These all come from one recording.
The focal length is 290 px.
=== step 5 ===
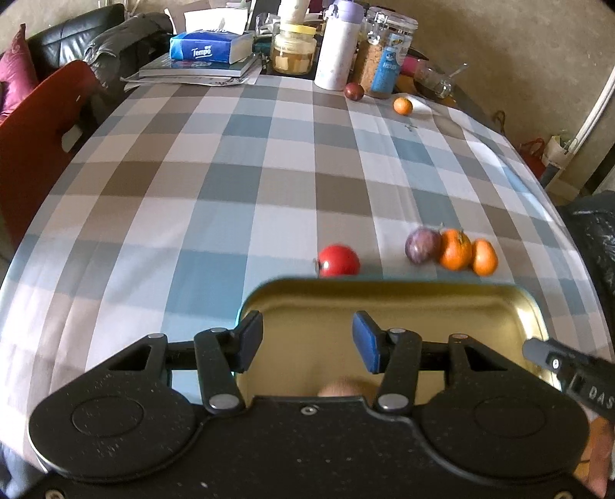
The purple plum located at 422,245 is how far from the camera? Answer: 26.1 cm
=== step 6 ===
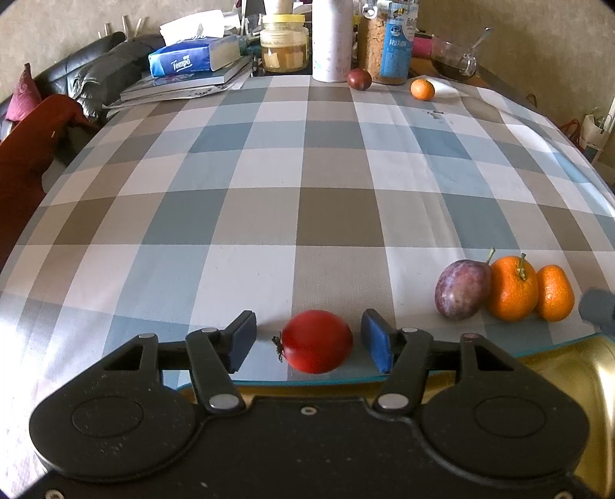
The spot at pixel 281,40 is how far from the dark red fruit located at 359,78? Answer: 15.9 cm
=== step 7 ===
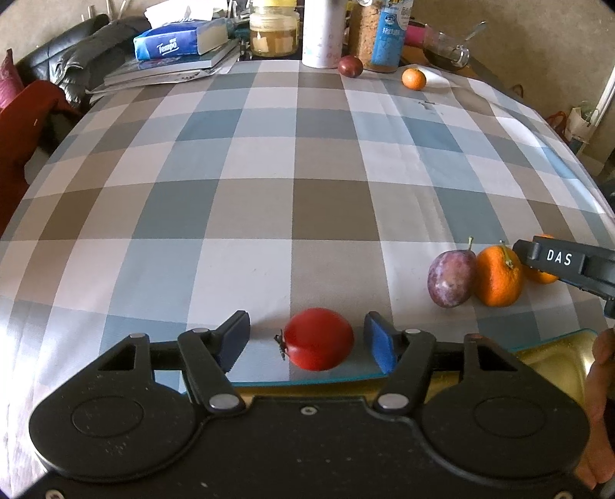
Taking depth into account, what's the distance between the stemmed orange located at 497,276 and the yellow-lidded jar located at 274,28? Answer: 46.9 cm
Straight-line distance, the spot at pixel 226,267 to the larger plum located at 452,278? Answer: 14.2 cm
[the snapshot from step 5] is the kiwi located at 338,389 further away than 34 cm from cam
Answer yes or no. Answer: no
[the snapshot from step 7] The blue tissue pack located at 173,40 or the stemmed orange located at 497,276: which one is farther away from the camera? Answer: the blue tissue pack
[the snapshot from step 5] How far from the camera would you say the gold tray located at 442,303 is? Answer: 24.9 cm
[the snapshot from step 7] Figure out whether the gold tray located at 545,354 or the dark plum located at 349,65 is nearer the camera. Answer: the gold tray
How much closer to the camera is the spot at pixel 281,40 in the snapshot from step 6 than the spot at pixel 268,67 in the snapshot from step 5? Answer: 14.8 cm
